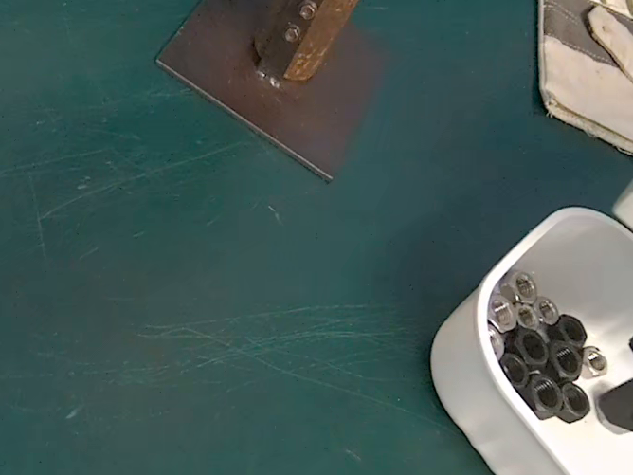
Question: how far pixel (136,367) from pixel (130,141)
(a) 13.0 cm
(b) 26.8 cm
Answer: a

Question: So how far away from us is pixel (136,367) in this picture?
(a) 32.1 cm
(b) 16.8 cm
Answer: a

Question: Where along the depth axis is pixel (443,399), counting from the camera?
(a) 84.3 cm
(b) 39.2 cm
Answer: b

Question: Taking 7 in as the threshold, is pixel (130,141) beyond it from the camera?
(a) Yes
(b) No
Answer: a

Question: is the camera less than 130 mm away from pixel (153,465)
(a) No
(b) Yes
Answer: a

